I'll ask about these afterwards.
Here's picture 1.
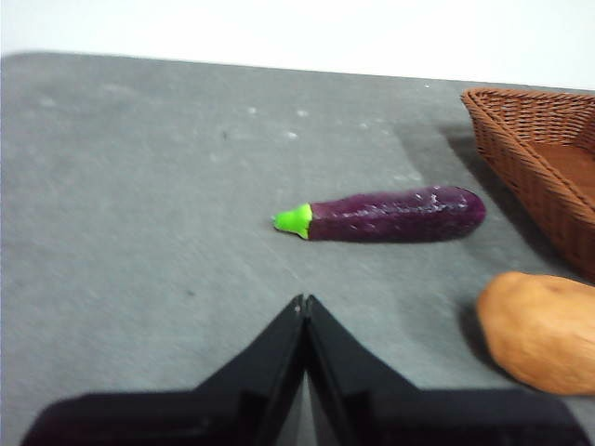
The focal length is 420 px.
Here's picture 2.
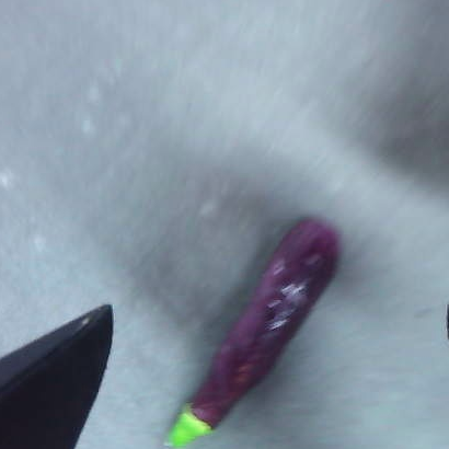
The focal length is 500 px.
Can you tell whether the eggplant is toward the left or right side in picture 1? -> Right.
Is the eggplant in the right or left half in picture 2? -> Right.
